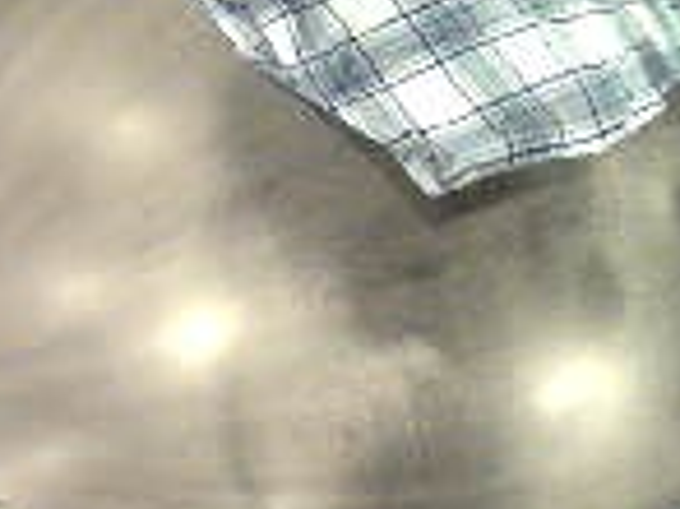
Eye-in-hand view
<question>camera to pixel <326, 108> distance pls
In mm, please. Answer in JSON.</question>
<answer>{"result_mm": 186}</answer>
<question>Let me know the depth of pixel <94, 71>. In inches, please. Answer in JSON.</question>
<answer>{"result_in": 8.3}</answer>
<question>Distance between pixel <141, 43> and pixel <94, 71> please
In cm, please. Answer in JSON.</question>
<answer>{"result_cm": 4.6}</answer>
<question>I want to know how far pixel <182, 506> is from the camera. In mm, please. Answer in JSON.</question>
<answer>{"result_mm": 219}</answer>
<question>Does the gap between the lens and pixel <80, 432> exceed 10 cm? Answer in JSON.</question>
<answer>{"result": true}</answer>
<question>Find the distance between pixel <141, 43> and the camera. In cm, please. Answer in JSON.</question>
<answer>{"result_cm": 20.4}</answer>
